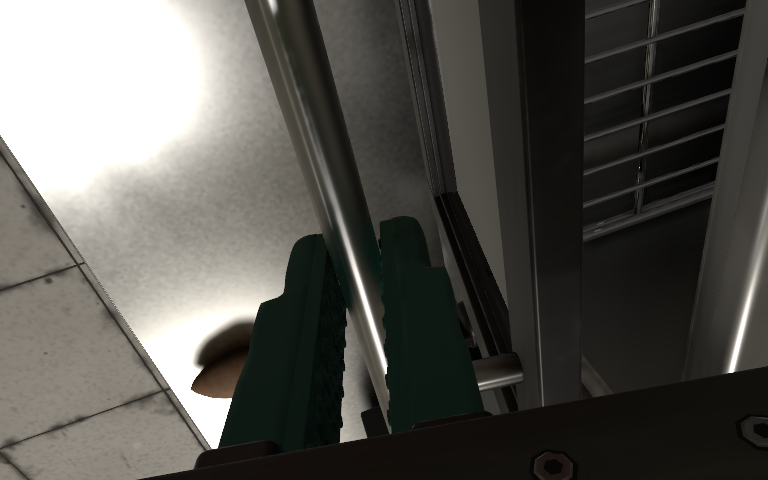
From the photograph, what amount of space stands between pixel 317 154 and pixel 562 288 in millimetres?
62

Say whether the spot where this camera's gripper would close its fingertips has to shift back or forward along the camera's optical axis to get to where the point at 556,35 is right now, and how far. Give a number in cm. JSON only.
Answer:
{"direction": "back", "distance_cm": 5.9}

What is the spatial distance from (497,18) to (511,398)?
0.539 ft

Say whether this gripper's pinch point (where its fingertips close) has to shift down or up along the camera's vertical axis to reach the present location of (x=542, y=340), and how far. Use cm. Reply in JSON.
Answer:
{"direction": "down", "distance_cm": 2.0}

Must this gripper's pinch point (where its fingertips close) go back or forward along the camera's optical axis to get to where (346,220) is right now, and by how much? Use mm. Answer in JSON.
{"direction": "back", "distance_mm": 28}

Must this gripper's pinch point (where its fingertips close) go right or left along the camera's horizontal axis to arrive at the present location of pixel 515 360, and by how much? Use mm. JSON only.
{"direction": "right", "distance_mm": 45}

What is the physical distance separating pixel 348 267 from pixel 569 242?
0.05 metres

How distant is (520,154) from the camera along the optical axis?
0.357 feet

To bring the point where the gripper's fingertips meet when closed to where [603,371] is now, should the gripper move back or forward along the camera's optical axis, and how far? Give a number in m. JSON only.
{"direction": "forward", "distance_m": 0.094}

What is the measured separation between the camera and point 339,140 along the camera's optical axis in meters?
0.12

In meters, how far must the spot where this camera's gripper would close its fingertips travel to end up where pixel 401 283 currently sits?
0.04

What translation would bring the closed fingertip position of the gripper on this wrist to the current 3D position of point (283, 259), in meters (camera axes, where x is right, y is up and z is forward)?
(-0.067, -0.009, 0.253)

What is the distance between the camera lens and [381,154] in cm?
38.2

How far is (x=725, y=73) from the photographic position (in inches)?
14.95

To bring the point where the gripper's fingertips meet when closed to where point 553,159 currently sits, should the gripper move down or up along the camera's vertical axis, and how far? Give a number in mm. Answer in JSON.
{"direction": "up", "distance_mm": 20}

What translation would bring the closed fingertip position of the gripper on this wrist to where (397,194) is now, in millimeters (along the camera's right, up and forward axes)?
(16, 37, 250)

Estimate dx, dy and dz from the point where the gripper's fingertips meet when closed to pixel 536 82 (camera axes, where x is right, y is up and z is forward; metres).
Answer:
(0.032, 0.032, -0.055)

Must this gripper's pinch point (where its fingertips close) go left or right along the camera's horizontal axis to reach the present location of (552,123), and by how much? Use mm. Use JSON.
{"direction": "right", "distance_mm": 37}

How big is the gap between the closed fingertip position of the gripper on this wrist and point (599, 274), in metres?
0.19

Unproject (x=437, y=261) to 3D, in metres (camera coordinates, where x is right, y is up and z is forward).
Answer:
(0.043, -0.017, 0.447)
